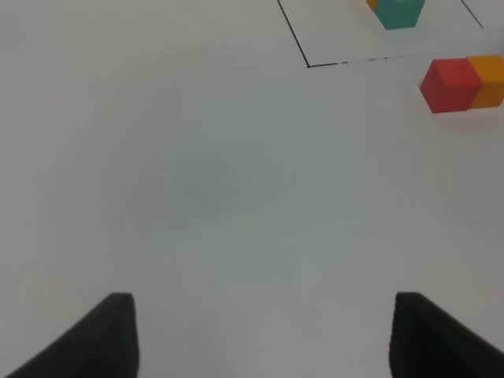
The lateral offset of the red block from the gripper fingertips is 188 millimetres right.
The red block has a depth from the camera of 468 millimetres.
